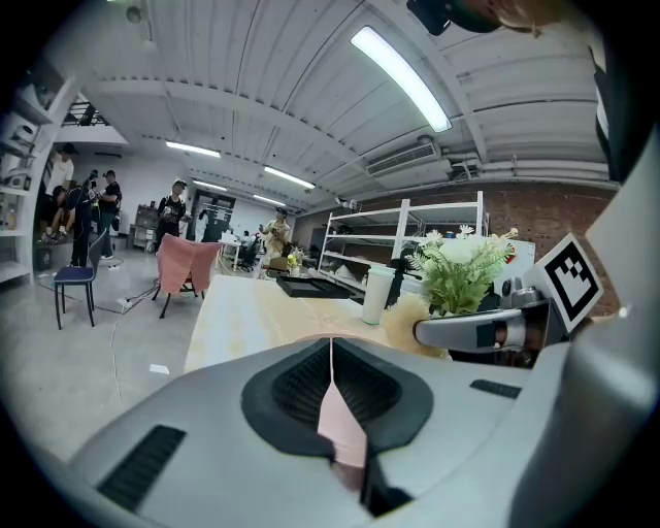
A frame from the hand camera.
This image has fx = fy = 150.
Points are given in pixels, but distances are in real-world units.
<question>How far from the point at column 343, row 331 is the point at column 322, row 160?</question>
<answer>approx. 3539 mm</answer>
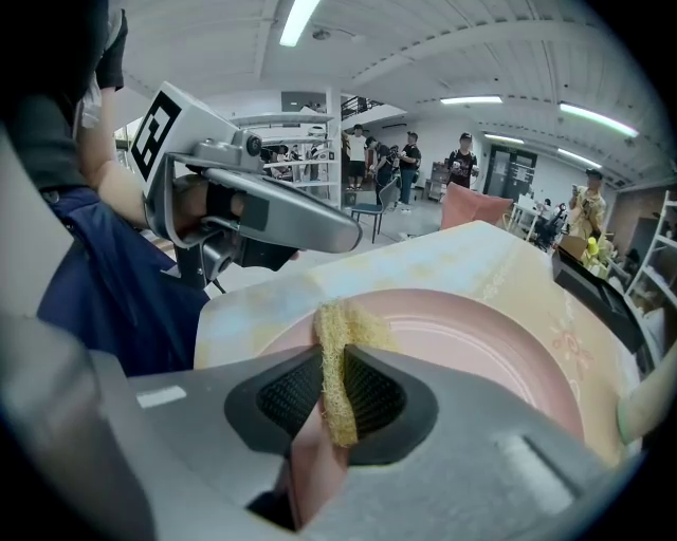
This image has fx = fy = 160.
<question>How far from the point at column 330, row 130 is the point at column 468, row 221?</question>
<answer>approx. 2897 mm</answer>
